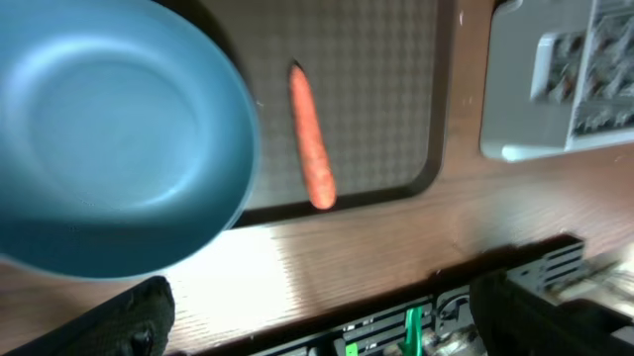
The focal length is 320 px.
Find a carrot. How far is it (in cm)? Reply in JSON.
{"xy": [315, 163], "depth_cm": 29.3}
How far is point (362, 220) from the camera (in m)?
0.364
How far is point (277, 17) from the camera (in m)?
0.276
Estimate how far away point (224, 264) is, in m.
0.322
